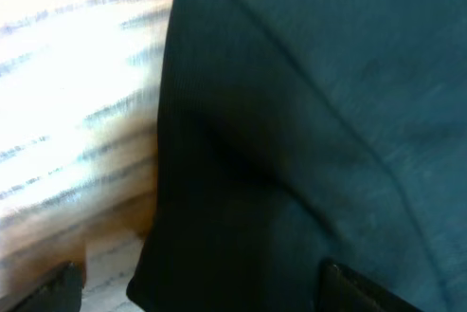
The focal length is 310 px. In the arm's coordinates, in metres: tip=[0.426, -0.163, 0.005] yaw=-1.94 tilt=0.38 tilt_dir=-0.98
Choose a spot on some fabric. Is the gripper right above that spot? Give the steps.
Fabric: pixel (332, 125)
Going straight down, the gripper lands at: (200, 279)
Gap right in the image ≈ 0.045 m
Gap up in the image ≈ 0.047 m
Image right, in the arm's axes = (cos(yaw), sin(yaw)) = (cos(-1.94), sin(-1.94)) = (-0.361, -0.933)
Image up, in the arm's axes = (-sin(yaw), cos(yaw)) = (0.933, -0.361)
Move = gap right × image right + gap up × image up = 0.045 × (-0.361, -0.933) + 0.047 × (0.933, -0.361) = (0.028, -0.059) m
New position = tip + move = (0.426, -0.163) + (0.028, -0.059) = (0.454, -0.222) m
Length of the move = √(0.028² + (-0.059)²) = 0.065 m
Lined up (within 0.02 m)? 0.065 ≥ 0.02, so no
